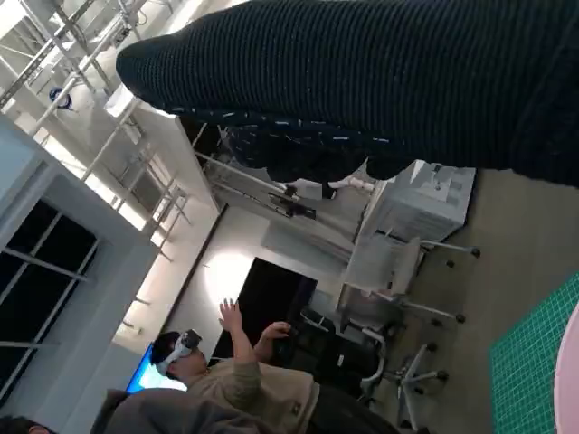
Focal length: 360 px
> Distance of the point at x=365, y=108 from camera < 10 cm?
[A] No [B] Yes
B
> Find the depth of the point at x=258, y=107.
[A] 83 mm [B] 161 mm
A
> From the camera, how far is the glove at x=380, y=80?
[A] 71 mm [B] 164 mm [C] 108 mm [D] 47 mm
A
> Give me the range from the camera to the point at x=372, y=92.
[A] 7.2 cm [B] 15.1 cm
A
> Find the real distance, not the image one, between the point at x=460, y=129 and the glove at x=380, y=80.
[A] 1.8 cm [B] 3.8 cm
A
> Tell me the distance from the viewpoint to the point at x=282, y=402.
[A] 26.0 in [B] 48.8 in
B
